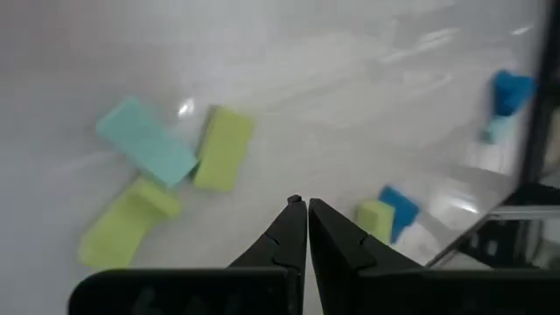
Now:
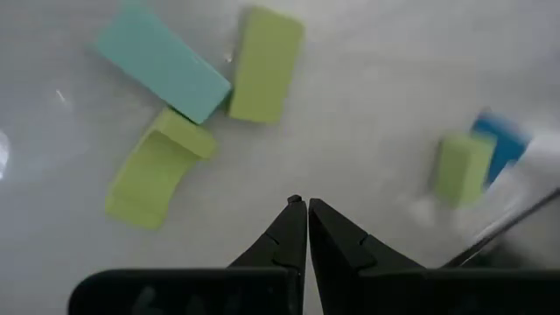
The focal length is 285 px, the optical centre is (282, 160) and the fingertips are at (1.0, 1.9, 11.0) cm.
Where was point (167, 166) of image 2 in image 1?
[138, 222]
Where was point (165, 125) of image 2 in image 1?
[143, 190]
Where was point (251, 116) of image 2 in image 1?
[211, 185]
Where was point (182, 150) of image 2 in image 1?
[153, 209]
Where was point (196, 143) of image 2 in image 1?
[166, 203]
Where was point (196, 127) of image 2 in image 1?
[164, 193]
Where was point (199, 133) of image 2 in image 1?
[168, 196]
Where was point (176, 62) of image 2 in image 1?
[159, 141]
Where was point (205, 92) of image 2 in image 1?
[178, 164]
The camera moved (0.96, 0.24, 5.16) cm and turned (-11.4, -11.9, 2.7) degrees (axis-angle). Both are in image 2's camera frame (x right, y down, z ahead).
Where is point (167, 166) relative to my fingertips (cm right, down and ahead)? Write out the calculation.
Match in image 1: (138, 222)
Lens distortion: small
Corrected for the turn = (138, 222) rotated by (11.4, 11.9, -2.7) degrees = (210, 166)
Shift in x = 210 - 167 = 43 px
Pixels from centre = 210 - 282 = -72 px
Depth = (focal length * move right - pixels from centre * move ahead) / shift = (285 * 0.96 - (-72) * 5.16) / 43 = (273.6 - (-371.52)) / 43 = 645.12 / 43 = 15.0 cm
Right of the camera = (x - centre x) * depth / focal length = (167 - 282) * 15.0 / 285 = -6.1 cm
Down from the camera = (y - centre y) * depth / focal length = (166 - 160) * 15.0 / 285 = 0.3 cm
From the fingertips = (right, down, depth) - fingertips = (-6.1, 0.3, 15.0) - (1.0, 1.9, 11.0) = (-7.1, -1.6, 4.0) cm
Is that point where the fingertips would close? no
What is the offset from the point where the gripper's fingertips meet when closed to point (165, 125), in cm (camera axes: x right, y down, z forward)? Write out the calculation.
Match in image 1: (143, 190)
Lens distortion: small
Corrected for the turn = (143, 190) rotated by (11.4, 11.9, -2.7) degrees = (211, 138)
Shift in x = 211 - 165 = 46 px
Pixels from centre = 211 - 282 = -71 px
Depth = (focal length * move right - pixels from centre * move ahead) / shift = (285 * 0.96 - (-71) * 5.16) / 46 = (273.6 - (-366.36)) / 46 = 639.96 / 46 = 13.9 cm
Right of the camera = (x - centre x) * depth / focal length = (165 - 282) * 13.9 / 285 = -5.7 cm
Down from the camera = (y - centre y) * depth / focal length = (125 - 160) * 13.9 / 285 = -1.7 cm
From the fingertips = (right, down, depth) - fingertips = (-5.7, -1.7, 13.9) - (1.0, 1.9, 11.0) = (-6.7, -3.6, 2.9) cm
Is that point where the fingertips would close? no
